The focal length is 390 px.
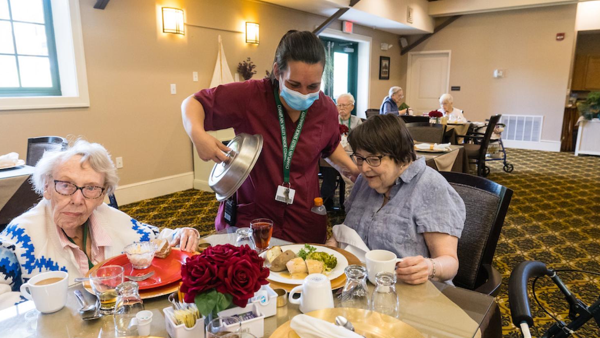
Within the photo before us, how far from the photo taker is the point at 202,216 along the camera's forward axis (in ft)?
13.4

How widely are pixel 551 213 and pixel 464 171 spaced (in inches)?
39.7

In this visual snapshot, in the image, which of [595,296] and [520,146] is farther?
[520,146]

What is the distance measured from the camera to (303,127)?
1.68 meters

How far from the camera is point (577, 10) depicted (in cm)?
792

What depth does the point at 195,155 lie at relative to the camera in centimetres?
525

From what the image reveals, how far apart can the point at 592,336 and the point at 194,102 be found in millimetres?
2400

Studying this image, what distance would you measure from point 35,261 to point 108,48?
358 centimetres

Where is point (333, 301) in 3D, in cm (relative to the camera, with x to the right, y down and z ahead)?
(9, 35, 102)

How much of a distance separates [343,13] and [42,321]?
6.51 m

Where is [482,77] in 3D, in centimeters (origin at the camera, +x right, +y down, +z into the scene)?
(434, -217, 920)

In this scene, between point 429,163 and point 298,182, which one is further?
point 429,163

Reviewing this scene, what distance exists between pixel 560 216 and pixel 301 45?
4.02 m

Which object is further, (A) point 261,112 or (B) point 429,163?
(B) point 429,163

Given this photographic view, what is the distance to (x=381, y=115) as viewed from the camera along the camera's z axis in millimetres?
1485

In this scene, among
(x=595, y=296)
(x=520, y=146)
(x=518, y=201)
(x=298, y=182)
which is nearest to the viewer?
(x=298, y=182)

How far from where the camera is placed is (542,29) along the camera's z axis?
834 centimetres

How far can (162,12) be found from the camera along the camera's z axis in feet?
15.0

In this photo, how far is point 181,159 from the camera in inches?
203

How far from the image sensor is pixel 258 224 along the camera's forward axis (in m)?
1.25

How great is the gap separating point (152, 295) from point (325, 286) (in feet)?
1.50

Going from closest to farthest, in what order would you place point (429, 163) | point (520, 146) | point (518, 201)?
point (429, 163) → point (518, 201) → point (520, 146)

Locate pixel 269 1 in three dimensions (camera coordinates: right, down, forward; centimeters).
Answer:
(-44, -247, 576)
